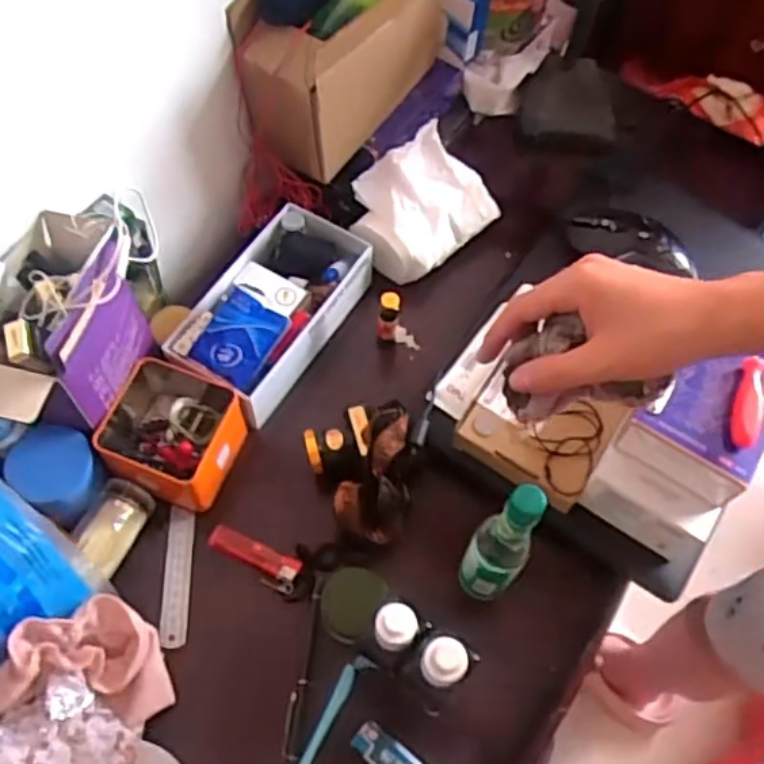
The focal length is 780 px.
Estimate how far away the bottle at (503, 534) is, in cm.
53.5
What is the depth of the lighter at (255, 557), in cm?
62.5
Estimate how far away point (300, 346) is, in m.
0.66
